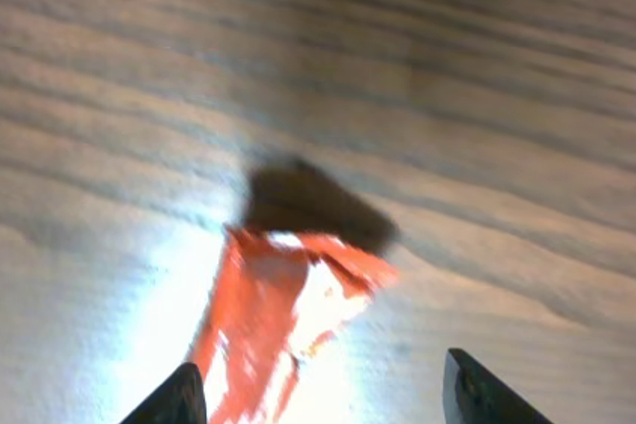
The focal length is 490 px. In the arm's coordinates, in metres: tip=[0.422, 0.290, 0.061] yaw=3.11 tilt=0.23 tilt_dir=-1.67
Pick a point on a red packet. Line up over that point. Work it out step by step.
Red packet: pixel (300, 281)
Spot straight below the gripper: (308, 295)
Gap right in the picture ≈ -0.002 m
Gap up in the picture ≈ 0.005 m
Picture right, in the arm's axes = (cos(yaw), sin(yaw)) = (cos(3.11), sin(3.11)) = (-1.000, 0.032)
Picture up, in the arm's axes = (-sin(yaw), cos(yaw)) = (-0.032, -1.000)
Move = gap right × picture right + gap up × picture up = -0.002 × (-1.000, 0.032) + 0.005 × (-0.032, -1.000) = (0.002, -0.005) m
Goal = tip + move = (0.422, 0.290) + (0.002, -0.005) = (0.424, 0.285) m
Distance to move = √(0.002² + (-0.005)²) = 0.005 m
Lined up to begin with (within 0.02 m)? 0.005 < 0.02, so yes
